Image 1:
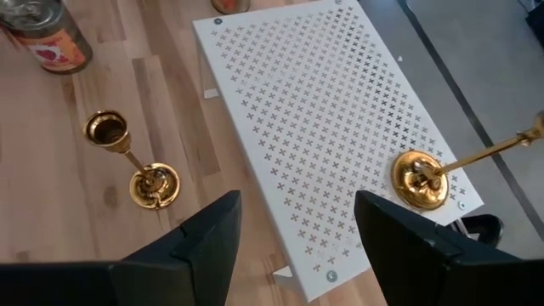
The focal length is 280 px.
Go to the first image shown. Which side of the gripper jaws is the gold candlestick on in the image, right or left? left
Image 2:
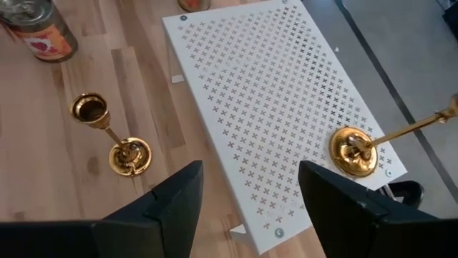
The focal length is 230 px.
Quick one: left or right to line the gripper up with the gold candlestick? left
